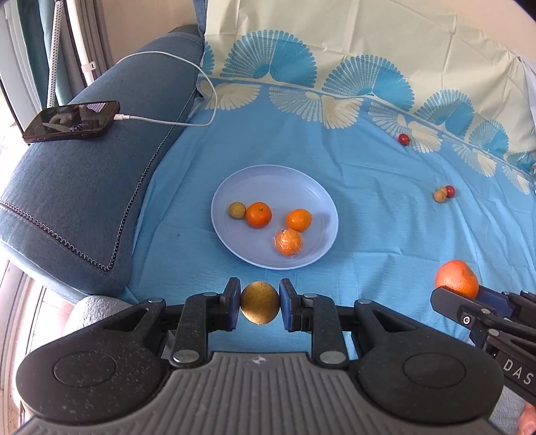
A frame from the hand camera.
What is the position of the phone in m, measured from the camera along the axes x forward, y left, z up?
[0.262, 0.243, 0.145]

